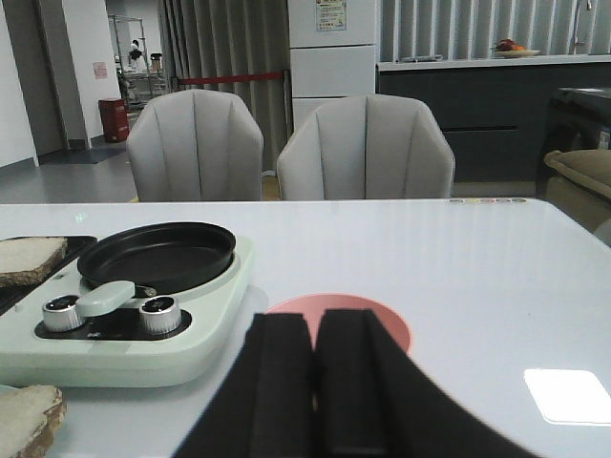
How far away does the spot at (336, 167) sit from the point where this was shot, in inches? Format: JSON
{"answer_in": 53.5}
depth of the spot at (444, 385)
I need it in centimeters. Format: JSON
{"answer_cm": 39.8}
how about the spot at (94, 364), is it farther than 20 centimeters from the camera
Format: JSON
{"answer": true}
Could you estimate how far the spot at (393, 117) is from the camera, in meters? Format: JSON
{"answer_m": 1.321}
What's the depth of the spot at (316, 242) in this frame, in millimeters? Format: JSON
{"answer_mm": 719}
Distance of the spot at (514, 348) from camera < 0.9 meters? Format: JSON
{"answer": true}
